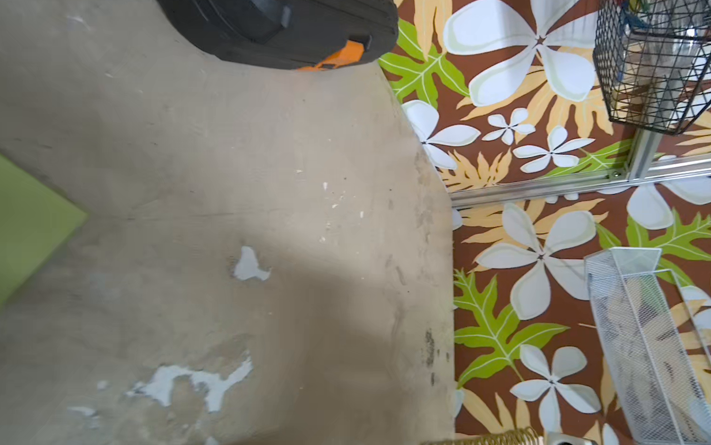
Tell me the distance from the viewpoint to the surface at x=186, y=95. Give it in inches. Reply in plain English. From where the picture was taken, the surface at x=186, y=95 is about 6.1 inches away.
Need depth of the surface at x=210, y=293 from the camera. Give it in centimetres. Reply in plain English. Seen from the camera, the surface at x=210, y=293 lies at a depth of 17.6 centimetres.
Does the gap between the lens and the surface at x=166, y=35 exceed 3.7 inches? Yes.
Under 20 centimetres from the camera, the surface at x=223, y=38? Yes.
